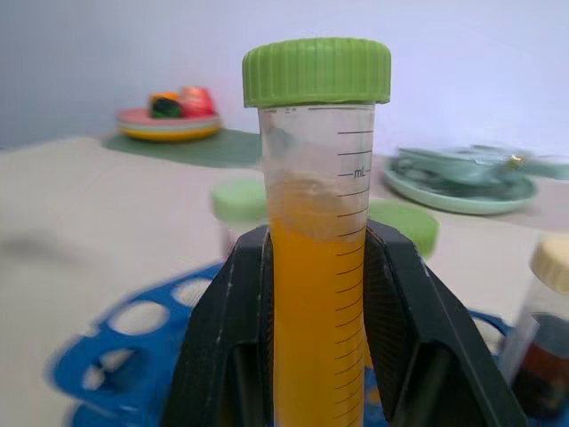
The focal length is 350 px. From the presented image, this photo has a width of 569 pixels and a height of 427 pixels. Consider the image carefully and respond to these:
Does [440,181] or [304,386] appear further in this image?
[440,181]

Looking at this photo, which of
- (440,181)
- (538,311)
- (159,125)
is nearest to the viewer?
(538,311)

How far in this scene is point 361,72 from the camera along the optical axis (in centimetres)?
6.8

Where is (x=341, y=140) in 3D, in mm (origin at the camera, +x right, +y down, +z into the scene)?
(12, -15, 73)

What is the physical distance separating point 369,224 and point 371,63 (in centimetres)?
4.0

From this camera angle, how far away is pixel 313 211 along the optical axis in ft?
0.251

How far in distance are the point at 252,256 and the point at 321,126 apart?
0.102ft

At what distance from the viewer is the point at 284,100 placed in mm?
70

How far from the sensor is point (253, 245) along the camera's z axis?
8.2cm

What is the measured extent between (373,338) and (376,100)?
0.053 meters

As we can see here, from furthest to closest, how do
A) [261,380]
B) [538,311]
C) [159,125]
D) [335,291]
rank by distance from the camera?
[159,125]
[538,311]
[335,291]
[261,380]

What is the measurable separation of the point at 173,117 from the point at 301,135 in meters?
0.682

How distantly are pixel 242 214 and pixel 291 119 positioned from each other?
3.87 inches

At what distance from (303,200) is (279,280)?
0.022m

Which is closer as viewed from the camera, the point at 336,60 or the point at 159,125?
the point at 336,60

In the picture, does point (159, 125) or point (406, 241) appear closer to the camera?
point (406, 241)

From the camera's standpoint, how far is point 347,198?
3.01 inches

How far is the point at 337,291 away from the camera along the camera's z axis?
0.271ft

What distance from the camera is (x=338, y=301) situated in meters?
0.084

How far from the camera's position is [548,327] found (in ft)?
0.471

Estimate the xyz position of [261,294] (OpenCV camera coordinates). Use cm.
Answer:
(-0.4, 1.5, 6.6)

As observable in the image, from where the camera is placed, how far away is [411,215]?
15.4 cm

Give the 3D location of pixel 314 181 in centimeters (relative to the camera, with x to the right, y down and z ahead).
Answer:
(0.7, -0.7, 7.5)
